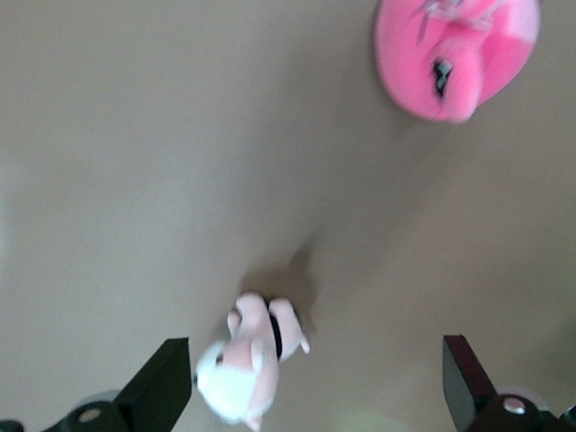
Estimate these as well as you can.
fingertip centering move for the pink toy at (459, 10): 10.0 cm to the right / 17.4 cm up
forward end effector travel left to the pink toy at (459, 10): 18.3 cm
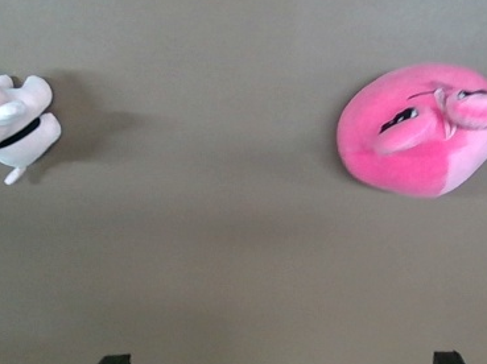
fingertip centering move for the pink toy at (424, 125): 11.6 cm to the right / 6.8 cm up
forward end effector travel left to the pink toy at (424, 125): 33.4 cm
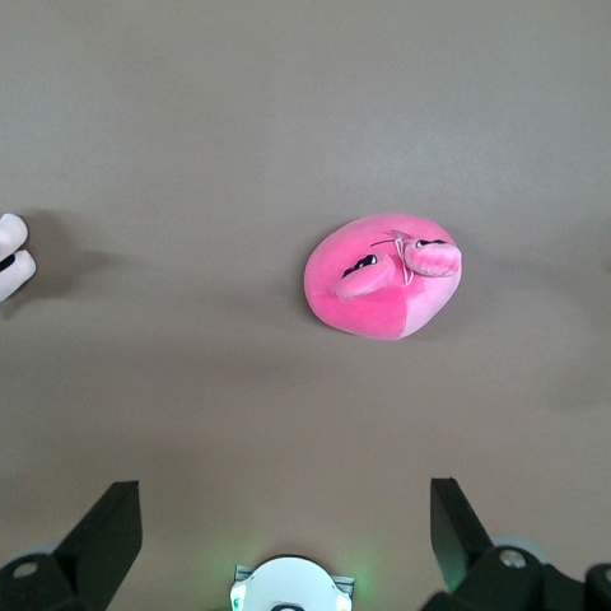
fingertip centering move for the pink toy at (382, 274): 7.8 cm to the right / 5.4 cm up
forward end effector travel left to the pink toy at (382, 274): 34.2 cm
